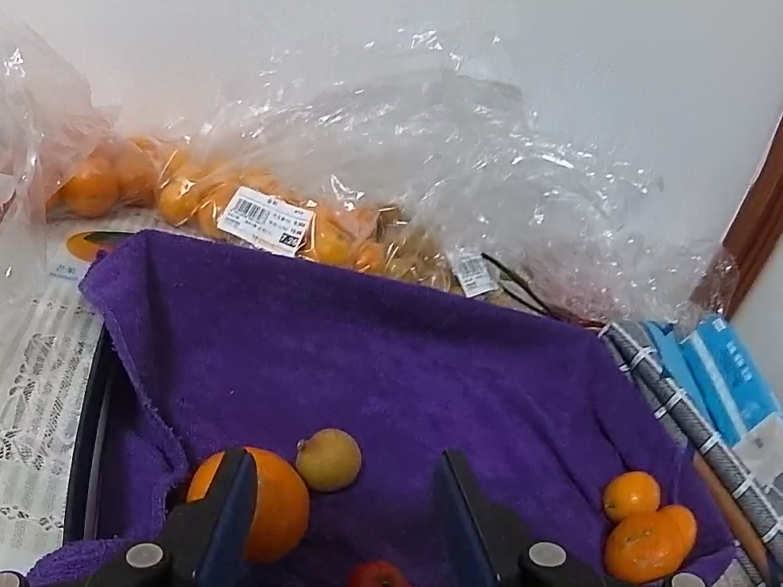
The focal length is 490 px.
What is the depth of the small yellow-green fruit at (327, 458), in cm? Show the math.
Real size ≈ 2.4 cm
Opposite edges: (314, 434), (344, 488)
Size in the image = √((344 − 314)² + (488 − 434)²) = 62 px
Distance = focal length × real size / size in the image = 490 × 2.4 / 62 = 19.0 cm
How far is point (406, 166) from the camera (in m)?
0.382
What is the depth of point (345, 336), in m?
0.280
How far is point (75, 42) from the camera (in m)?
0.304
